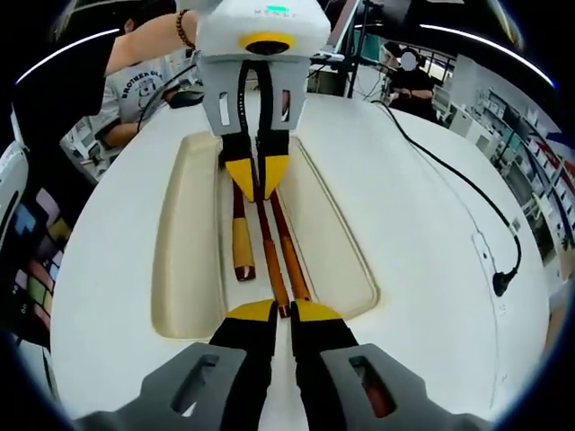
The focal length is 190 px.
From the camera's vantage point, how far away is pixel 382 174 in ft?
0.733

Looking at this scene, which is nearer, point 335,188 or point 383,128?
point 335,188

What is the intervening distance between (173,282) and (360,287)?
148 millimetres

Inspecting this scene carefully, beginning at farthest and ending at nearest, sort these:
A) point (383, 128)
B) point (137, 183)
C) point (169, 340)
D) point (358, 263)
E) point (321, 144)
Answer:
point (383, 128) > point (321, 144) > point (137, 183) > point (358, 263) > point (169, 340)

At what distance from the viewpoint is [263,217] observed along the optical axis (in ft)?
0.546

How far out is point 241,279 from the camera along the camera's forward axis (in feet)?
0.432

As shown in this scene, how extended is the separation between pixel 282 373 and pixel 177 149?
0.293 metres

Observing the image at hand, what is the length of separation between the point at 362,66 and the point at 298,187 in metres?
1.850

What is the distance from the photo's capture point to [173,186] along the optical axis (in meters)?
0.186

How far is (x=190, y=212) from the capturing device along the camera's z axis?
16.7 cm

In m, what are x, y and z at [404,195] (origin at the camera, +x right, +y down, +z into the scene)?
(0.149, -0.025, 0.203)

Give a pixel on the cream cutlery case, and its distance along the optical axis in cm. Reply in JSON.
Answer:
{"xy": [184, 269], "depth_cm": 13.2}

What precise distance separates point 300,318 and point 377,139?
0.316 meters

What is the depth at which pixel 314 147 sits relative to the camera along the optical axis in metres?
0.247

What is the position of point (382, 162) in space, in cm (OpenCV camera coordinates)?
(14.0, -7.7, 24.2)

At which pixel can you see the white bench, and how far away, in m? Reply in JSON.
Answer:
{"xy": [431, 260], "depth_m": 0.148}

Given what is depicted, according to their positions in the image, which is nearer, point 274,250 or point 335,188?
point 274,250

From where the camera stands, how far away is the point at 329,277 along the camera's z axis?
0.138 m

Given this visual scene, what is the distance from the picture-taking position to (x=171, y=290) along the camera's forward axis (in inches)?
4.72
